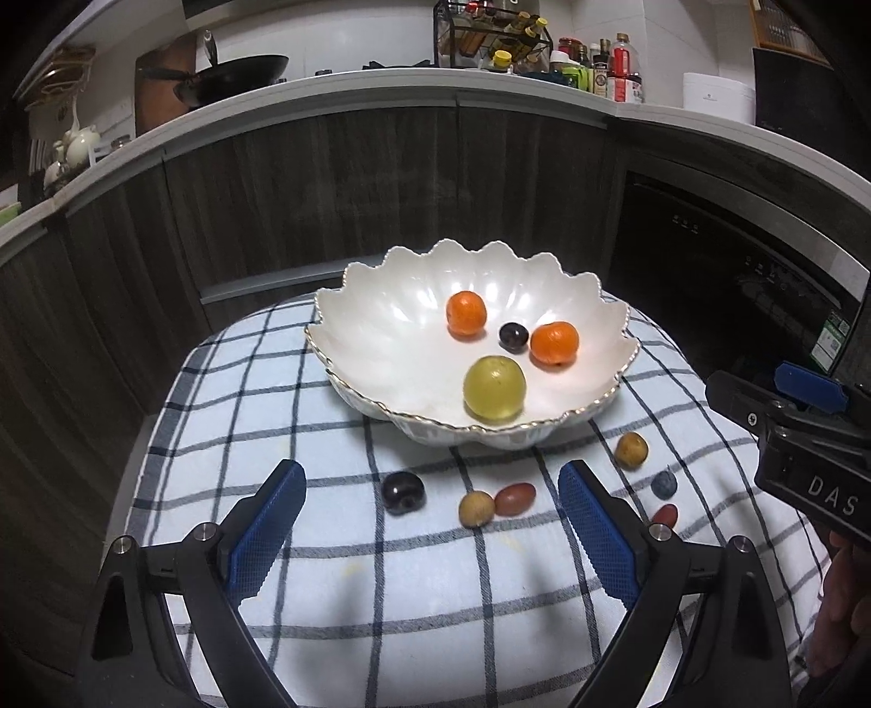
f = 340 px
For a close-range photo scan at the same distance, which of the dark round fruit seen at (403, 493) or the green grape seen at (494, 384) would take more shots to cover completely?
the green grape
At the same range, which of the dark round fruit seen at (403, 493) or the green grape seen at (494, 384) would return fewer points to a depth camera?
the dark round fruit
